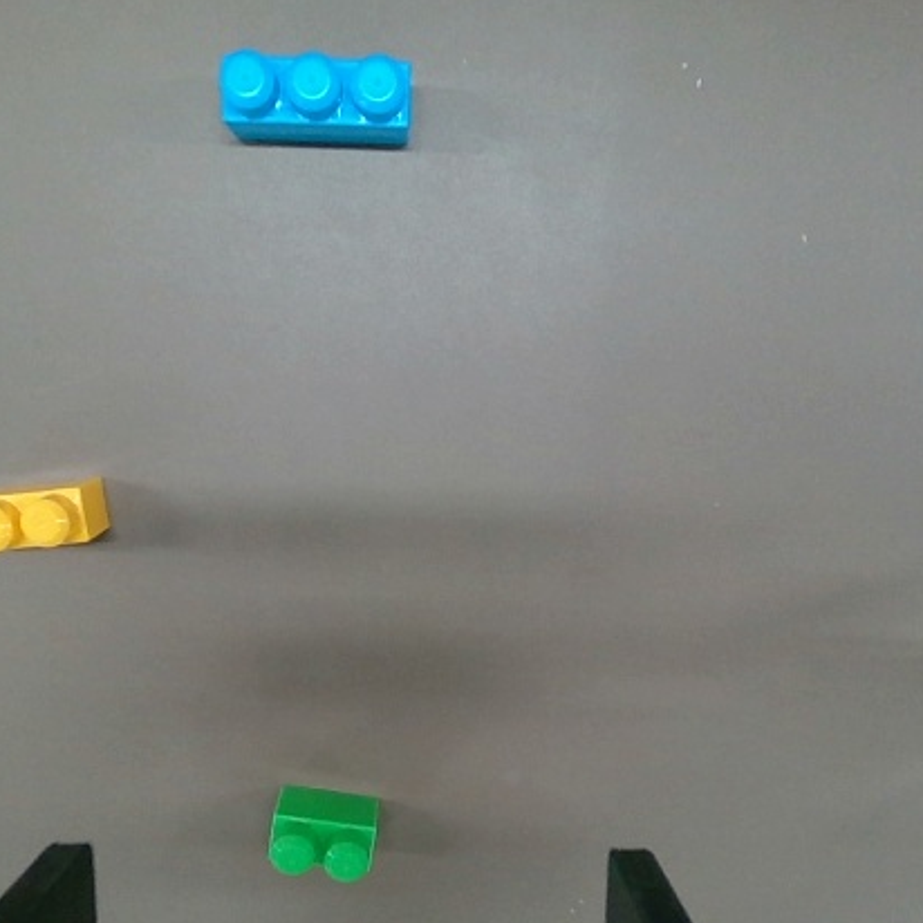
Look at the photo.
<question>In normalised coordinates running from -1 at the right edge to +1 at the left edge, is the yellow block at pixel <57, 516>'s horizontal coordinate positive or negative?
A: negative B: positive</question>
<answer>B</answer>
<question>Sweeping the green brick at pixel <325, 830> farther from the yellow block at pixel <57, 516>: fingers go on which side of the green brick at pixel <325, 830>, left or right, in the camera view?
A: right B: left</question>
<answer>B</answer>
